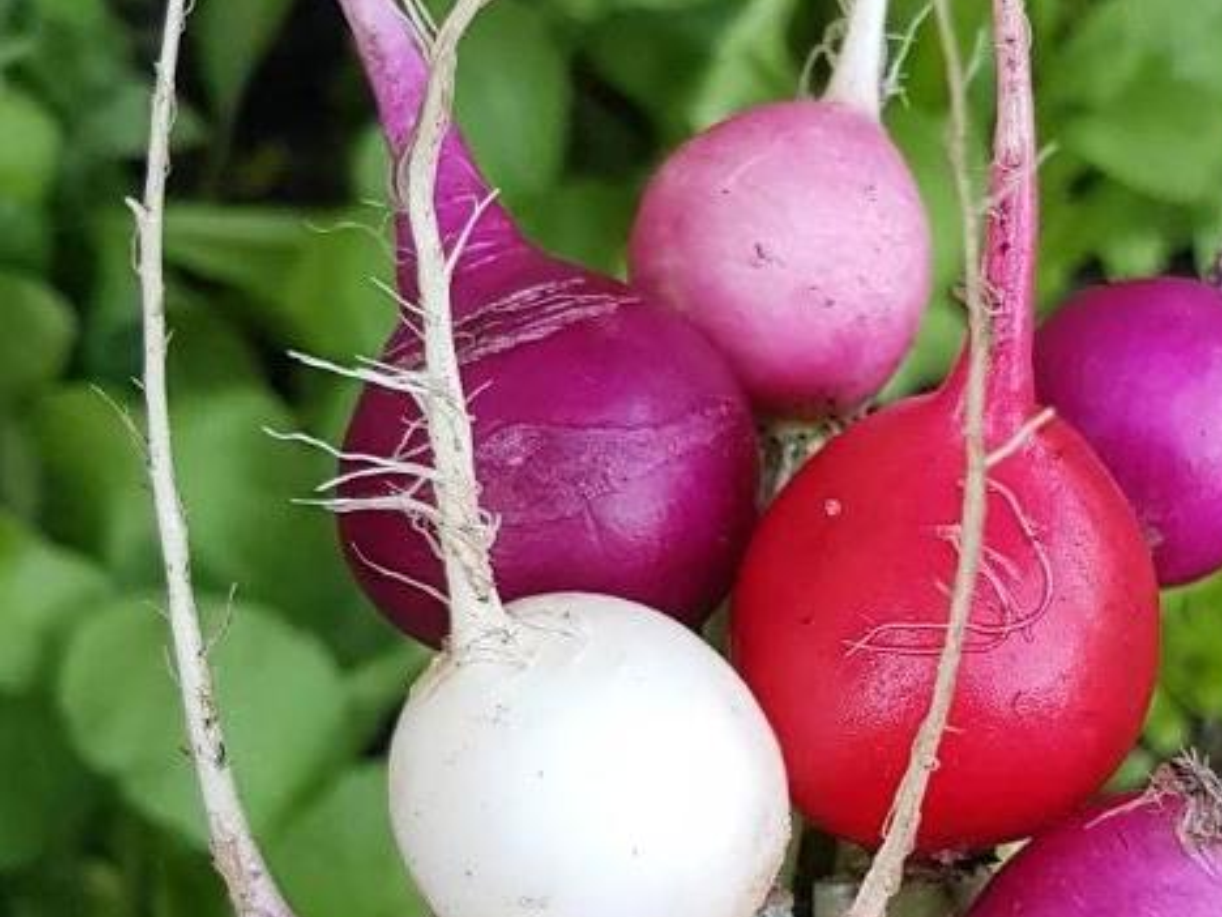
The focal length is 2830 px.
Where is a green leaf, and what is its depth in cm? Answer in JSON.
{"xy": [249, 696], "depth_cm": 33.8}
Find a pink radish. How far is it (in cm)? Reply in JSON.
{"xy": [1194, 897], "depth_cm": 23.1}
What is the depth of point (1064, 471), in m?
0.230
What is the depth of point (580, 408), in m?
0.233
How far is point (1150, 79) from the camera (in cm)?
40.7
